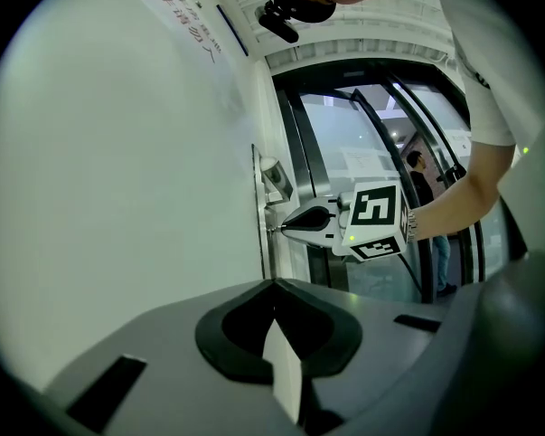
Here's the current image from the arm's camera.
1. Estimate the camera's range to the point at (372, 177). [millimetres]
649 mm.
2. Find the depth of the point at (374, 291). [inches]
22.5 in.
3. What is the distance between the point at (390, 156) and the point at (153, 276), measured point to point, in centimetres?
My estimate is 103.0 cm.
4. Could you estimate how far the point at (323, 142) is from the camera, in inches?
It's roughly 30.5 in from the lens.
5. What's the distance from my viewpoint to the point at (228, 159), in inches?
Approximately 7.6 in.
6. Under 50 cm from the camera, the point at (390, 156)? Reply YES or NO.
NO
